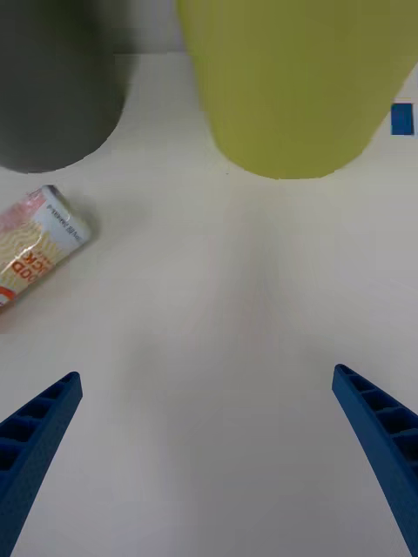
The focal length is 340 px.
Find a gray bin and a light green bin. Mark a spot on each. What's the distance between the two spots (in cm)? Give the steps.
Gray bin: pixel (52, 88), depth ~ 26.3 cm
Light green bin: pixel (297, 83), depth ~ 20.1 cm
Gap across the image ~ 17.7 cm
Depth gap = 26.3 - 20.1 = 6.2 cm
Distance = sqrt(gap across the image**2 + depth gap**2) = sqrt(17.7**2 + 6.2**2) = 18.8 cm
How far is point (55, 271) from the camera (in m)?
0.288
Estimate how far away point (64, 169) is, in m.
0.329
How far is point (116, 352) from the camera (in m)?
0.256
